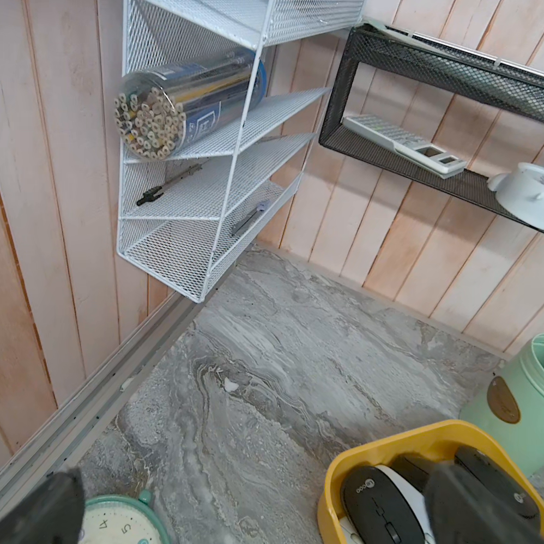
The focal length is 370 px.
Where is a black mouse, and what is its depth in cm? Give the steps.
Pixel: (379, 512)
Edge pixels: (357, 532), (406, 502)
Span in pixels = sqrt((406 - 357)^2 + (532 - 502)^2) = 57 px
True span ≈ 5.6 cm
Depth = focal length * true span / span in pixels = 370 * 5.6 / 57 = 36.4 cm
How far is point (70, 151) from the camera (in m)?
0.32
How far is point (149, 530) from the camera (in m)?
0.35
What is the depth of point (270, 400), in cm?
50.6
